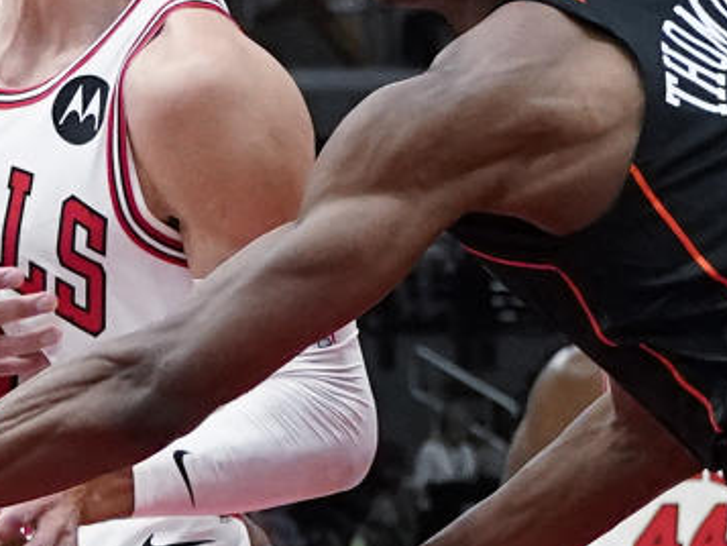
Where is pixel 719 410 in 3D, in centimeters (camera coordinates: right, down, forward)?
(43, 17, 319)

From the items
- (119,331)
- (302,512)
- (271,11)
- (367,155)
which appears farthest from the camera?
(271,11)

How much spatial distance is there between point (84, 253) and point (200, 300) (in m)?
0.83

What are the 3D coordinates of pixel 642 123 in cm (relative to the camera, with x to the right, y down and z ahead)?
(34, -18, 314)

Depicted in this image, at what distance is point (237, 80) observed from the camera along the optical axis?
3.96 meters

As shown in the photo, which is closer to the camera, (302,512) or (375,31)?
(302,512)

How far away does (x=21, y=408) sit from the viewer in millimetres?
3202

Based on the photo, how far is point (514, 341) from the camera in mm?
22321

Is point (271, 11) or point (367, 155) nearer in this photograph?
point (367, 155)

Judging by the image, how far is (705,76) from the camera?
319 cm

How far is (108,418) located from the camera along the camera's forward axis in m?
3.14

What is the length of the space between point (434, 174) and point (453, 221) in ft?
0.30

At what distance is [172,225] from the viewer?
4009 mm

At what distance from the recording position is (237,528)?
13.5 ft

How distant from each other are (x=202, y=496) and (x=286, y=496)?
20 centimetres

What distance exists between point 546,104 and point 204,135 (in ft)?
3.10

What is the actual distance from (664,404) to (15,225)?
1161 millimetres

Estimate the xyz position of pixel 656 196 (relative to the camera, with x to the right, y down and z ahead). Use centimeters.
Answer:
(35, -9, 314)

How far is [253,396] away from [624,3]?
1.01 meters

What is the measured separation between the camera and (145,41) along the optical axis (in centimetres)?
406

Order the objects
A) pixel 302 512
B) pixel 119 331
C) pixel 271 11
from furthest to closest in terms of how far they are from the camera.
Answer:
pixel 271 11, pixel 302 512, pixel 119 331

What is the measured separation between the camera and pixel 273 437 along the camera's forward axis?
3.88m

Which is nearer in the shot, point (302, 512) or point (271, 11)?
point (302, 512)
